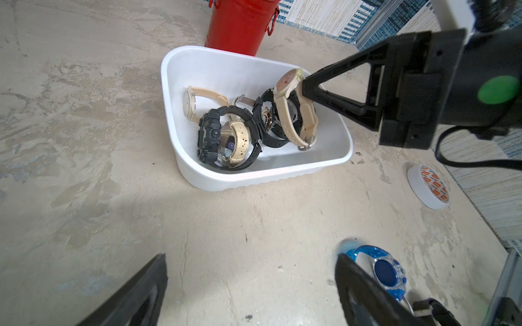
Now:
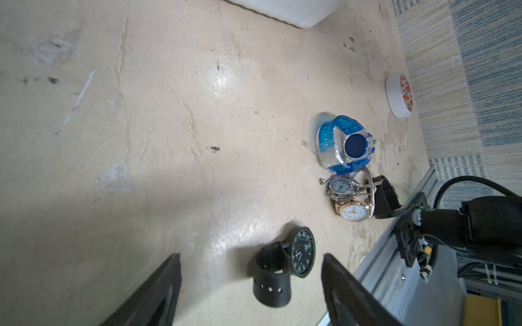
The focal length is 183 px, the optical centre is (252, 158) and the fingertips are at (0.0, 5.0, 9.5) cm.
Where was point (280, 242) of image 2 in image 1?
out of view
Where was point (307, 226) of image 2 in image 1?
out of view
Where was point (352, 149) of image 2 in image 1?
[383, 275]
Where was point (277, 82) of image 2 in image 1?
[295, 229]
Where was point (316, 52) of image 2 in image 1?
[326, 183]
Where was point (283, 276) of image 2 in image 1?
out of view
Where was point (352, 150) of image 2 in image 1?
[383, 277]
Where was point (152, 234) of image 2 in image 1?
out of view
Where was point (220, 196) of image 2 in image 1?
out of view
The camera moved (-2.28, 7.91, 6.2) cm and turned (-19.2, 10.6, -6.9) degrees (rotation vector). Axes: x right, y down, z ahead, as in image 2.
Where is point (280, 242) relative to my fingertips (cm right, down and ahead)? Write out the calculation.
Match in image 1: out of view, so can't triangulate
Depth by eye ~ 15.6 cm
Right of the camera ~ 2.4 cm
Down from the camera ~ 6.7 cm
From the fingertips = (right, down, depth) - fingertips = (2.4, 6.7, 15.6) - (0.0, 5.0, 9.5) = (2.4, 1.7, 6.1) cm
Is that point where the fingertips would close? no
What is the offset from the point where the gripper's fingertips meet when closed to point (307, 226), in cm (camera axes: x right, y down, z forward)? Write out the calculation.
Match in image 1: out of view, so can't triangulate
Depth by eye ~ 18.5 cm
Right of the camera ~ 5.6 cm
Down from the camera ~ 6.5 cm
From the fingertips = (right, down, depth) - fingertips = (5.6, 6.5, 18.5) - (0.0, 5.0, 9.5) = (5.6, 1.5, 9.0) cm
Is that point where the fingertips would close? no
